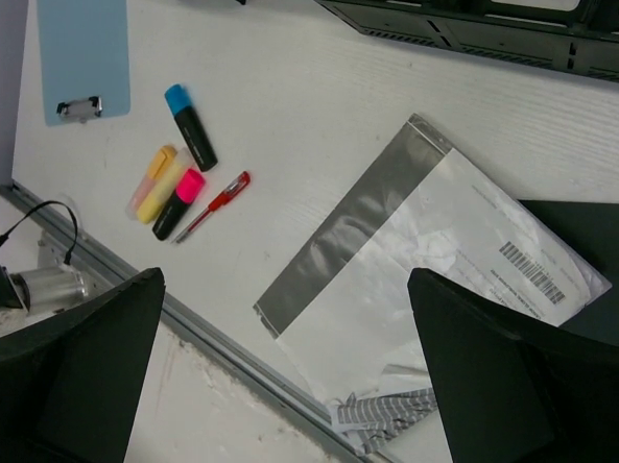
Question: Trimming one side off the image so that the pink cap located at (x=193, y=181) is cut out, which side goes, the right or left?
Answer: Left.

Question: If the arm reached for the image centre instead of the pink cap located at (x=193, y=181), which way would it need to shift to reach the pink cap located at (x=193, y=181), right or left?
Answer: Left.

